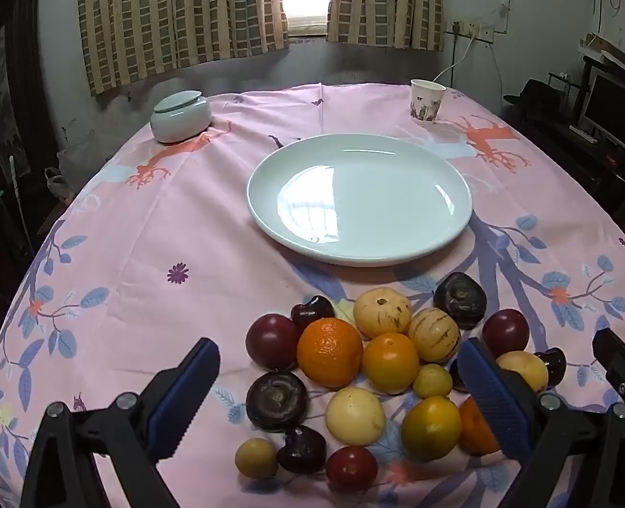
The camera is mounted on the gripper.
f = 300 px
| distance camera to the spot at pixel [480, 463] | 13.4 centimetres |
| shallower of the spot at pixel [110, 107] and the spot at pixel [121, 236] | the spot at pixel [121, 236] |
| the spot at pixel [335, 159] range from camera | 39.8 centimetres |
